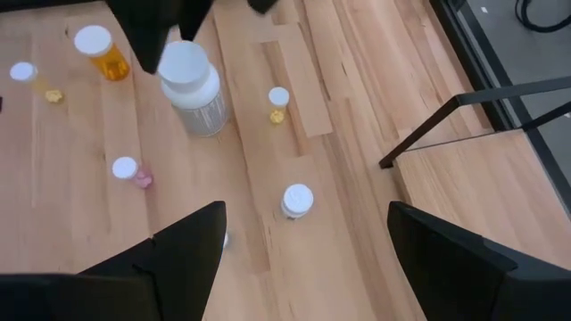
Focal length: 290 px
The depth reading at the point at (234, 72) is 0.446m.
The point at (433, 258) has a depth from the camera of 0.080m.
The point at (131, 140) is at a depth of 0.401m.
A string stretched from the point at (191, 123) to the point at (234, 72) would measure 0.126m.
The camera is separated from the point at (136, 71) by 0.435m.
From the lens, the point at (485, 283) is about 0.062m away.
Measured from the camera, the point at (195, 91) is 0.309m away.
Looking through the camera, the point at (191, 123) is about 0.367m away.
